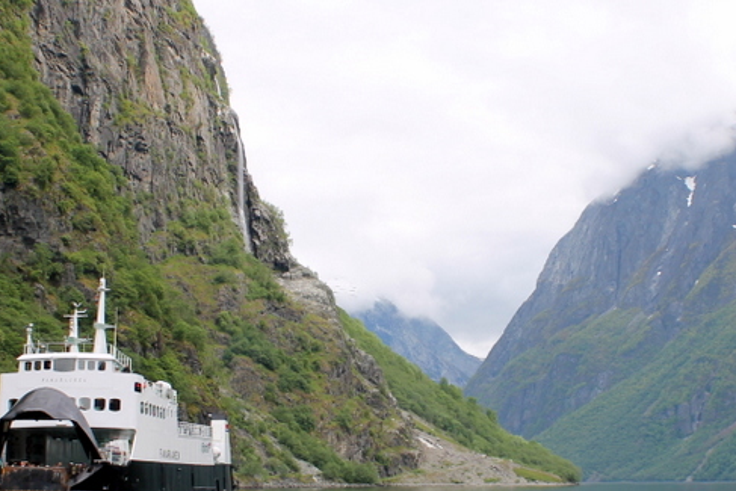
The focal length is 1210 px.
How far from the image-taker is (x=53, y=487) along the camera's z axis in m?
64.0

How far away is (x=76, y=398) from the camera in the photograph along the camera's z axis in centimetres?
7182

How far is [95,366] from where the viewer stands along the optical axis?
74.0m

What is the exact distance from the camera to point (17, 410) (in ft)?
220

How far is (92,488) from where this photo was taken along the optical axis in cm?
6573

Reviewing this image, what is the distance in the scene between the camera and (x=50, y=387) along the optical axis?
232ft
